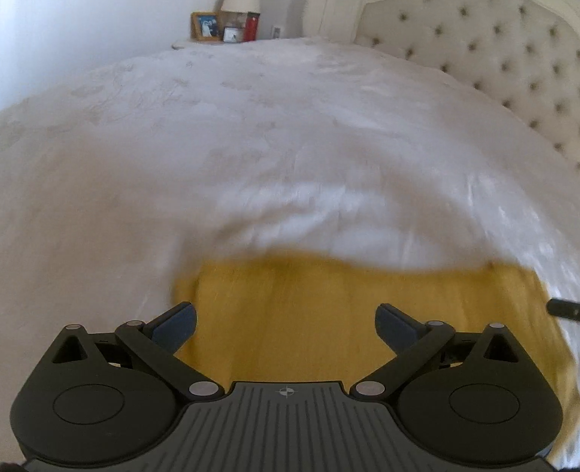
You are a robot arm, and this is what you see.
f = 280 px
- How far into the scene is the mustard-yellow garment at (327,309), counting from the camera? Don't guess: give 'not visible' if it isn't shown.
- 190 mm
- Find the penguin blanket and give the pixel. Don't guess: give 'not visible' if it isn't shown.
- not visible
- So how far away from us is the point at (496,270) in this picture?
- 267 mm
